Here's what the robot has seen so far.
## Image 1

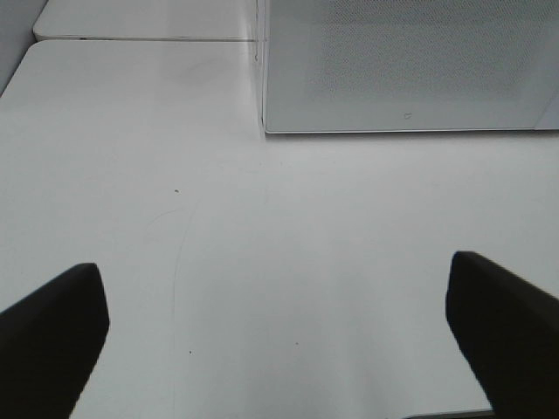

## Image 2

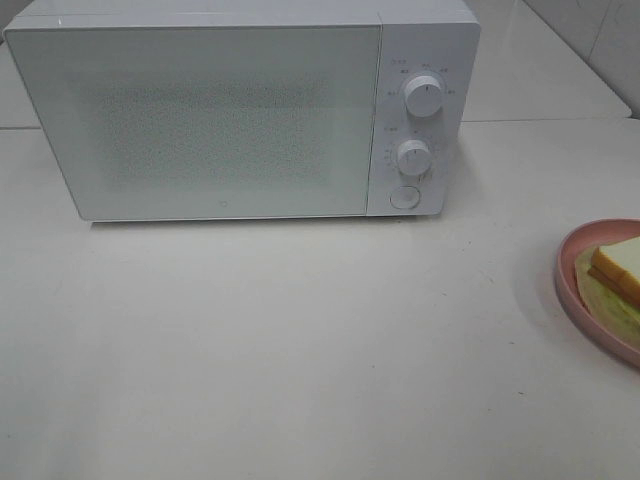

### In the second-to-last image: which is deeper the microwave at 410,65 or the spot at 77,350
the microwave at 410,65

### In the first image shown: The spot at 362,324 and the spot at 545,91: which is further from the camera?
the spot at 545,91

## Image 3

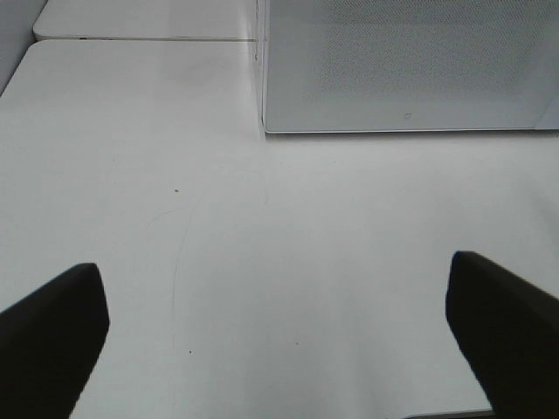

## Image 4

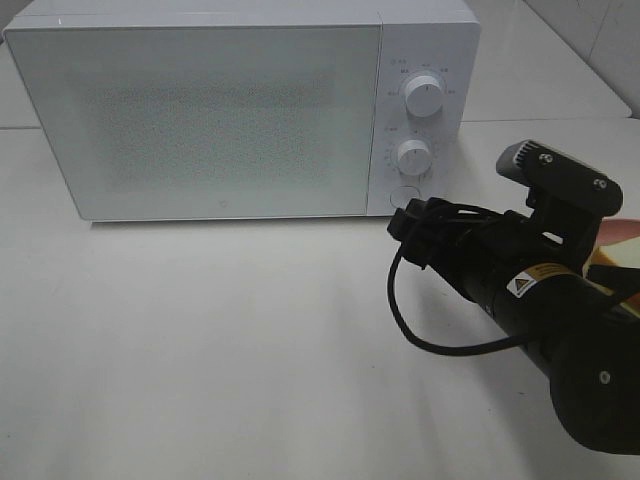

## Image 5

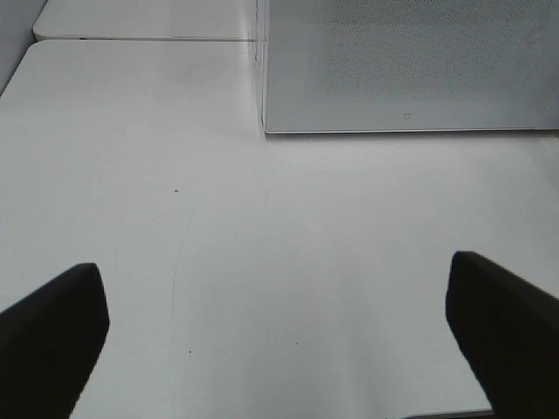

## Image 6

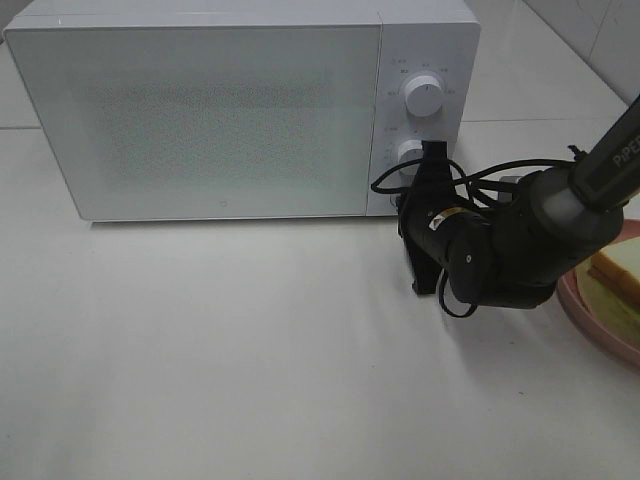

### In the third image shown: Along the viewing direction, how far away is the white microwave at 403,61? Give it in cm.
47.6 cm

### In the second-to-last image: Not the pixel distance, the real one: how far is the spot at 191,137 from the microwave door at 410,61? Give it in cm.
27.7 cm

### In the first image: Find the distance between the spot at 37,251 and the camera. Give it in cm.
42.8 cm

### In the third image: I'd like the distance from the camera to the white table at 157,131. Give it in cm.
55.9 cm

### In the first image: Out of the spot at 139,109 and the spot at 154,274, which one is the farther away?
the spot at 139,109

